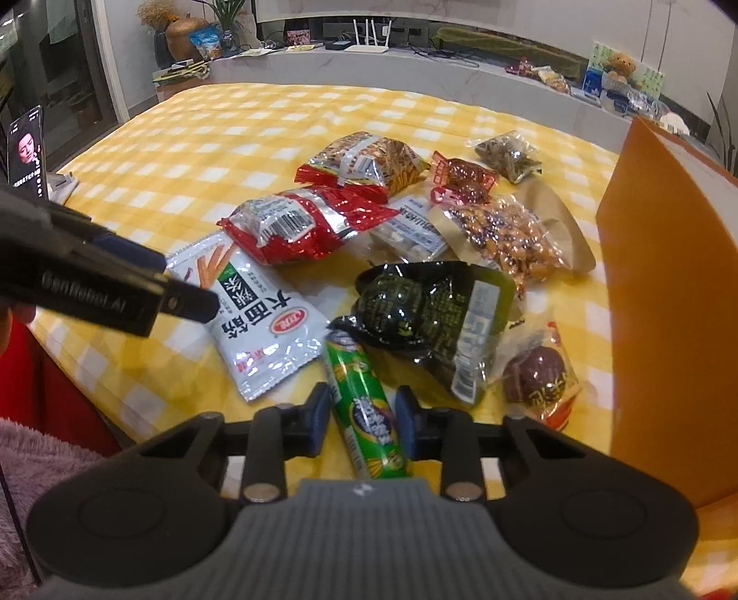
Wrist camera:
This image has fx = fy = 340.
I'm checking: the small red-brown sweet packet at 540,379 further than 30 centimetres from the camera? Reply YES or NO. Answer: NO
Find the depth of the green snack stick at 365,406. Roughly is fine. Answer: 13 centimetres.
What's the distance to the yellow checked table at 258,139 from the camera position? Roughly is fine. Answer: I'd say 38 centimetres.
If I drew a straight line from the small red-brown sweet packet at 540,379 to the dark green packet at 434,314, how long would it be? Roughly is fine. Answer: Looks like 6 centimetres.
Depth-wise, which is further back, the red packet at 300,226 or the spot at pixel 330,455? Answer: The red packet at 300,226 lies farther out.
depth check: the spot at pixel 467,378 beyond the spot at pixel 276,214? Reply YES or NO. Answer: NO
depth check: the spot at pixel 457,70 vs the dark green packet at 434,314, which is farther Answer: The spot at pixel 457,70 is the more distant one.
